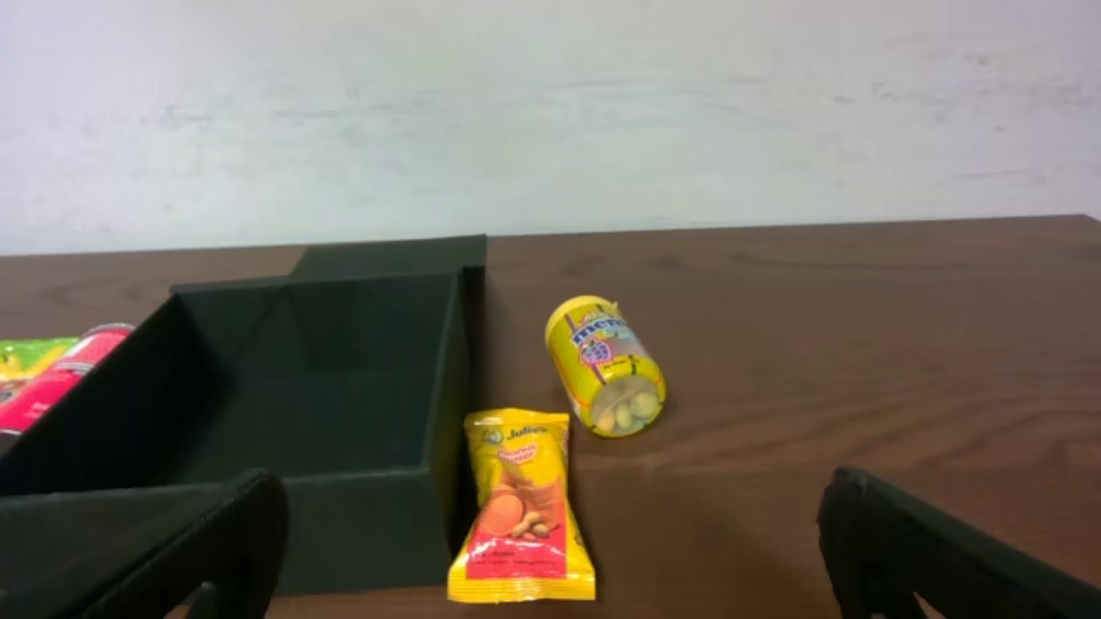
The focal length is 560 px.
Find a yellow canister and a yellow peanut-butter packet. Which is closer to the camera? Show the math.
Yellow canister: at (609, 372), depth ≈ 31.3 cm
Yellow peanut-butter packet: at (522, 561), depth ≈ 24.9 cm
Compare the depths: 24.9 < 31.3
Closer to the camera: yellow peanut-butter packet
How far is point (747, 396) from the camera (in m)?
0.37
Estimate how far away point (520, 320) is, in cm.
46.5
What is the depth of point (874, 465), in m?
0.31
